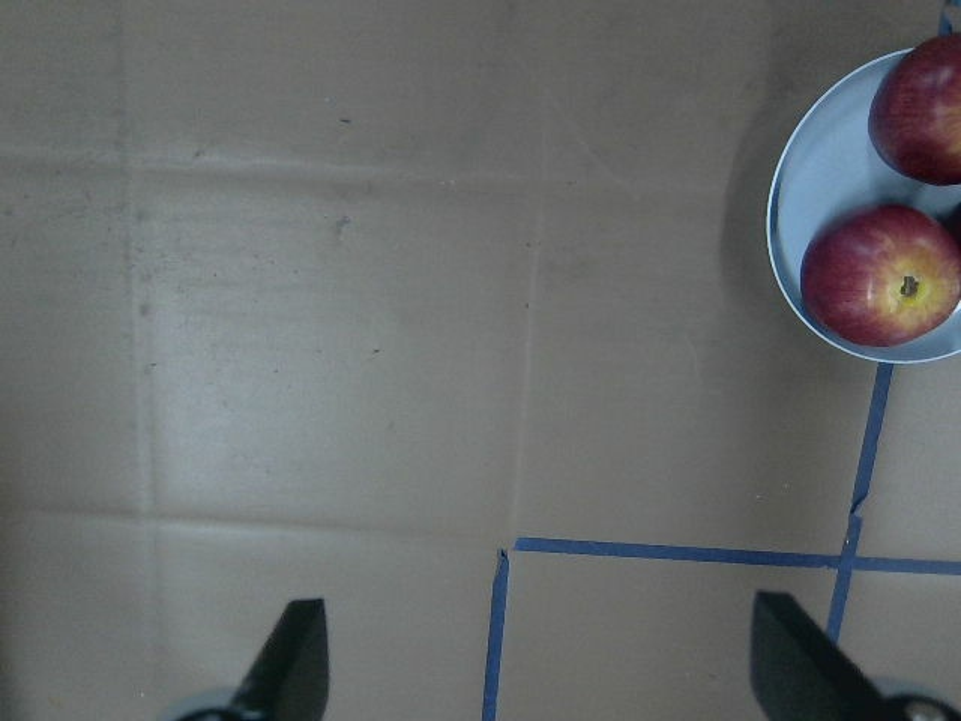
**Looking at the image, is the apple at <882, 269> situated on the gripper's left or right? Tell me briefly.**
Easy: right.

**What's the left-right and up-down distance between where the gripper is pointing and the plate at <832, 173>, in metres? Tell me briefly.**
I'd say 0.197 m to the right and 0.146 m up.

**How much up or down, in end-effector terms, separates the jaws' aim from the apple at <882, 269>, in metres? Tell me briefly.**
0.087 m up relative to the gripper axis.

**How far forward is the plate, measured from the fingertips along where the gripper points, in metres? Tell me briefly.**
About 0.271 m along the axis.

